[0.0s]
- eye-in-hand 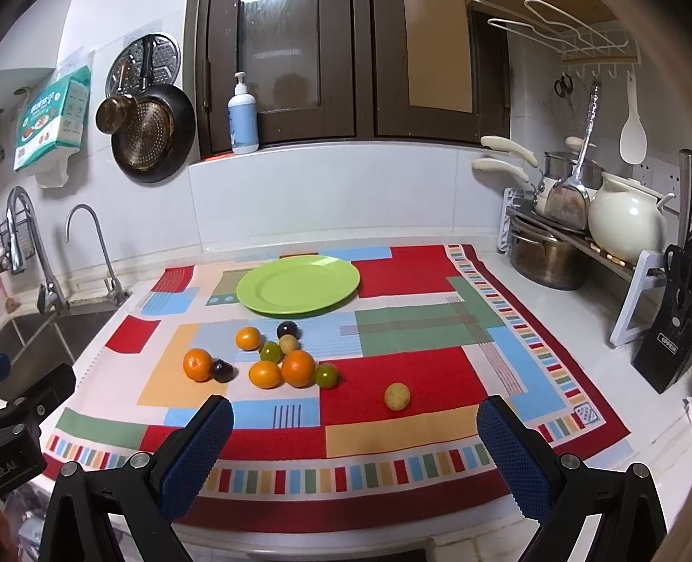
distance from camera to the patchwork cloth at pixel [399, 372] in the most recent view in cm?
It's 33 cm away.

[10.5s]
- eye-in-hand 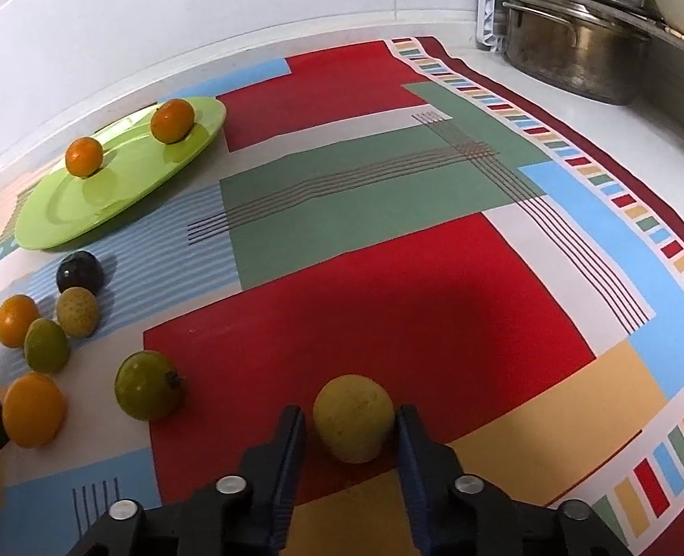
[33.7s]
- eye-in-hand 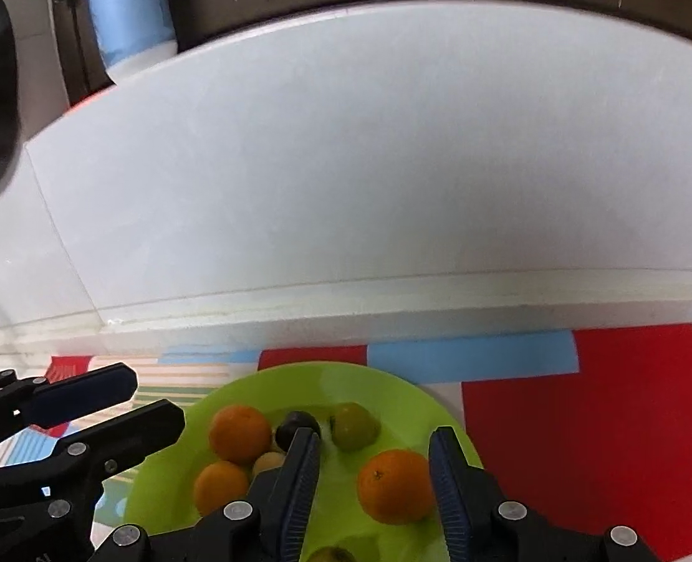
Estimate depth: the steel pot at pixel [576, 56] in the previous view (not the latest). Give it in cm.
Roughly 30 cm.

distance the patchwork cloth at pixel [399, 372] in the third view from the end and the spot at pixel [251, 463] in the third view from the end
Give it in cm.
That's roughly 20 cm.

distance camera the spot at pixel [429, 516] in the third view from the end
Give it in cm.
17 cm from the camera.

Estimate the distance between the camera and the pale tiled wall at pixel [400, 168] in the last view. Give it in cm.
Estimated at 23 cm.

